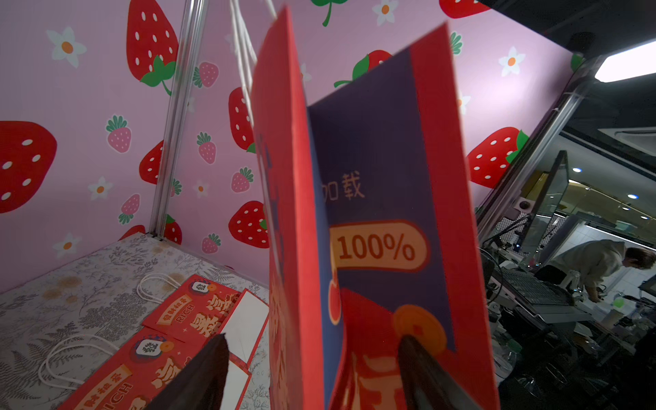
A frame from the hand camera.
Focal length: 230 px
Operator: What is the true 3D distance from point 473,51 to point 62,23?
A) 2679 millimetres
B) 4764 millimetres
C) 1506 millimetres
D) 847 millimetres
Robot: D
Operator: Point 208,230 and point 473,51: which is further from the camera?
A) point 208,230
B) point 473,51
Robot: A
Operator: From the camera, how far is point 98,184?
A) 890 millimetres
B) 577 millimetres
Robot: B
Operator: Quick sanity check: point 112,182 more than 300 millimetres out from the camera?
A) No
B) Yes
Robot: B
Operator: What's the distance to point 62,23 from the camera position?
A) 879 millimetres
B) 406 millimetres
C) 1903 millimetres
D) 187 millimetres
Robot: B
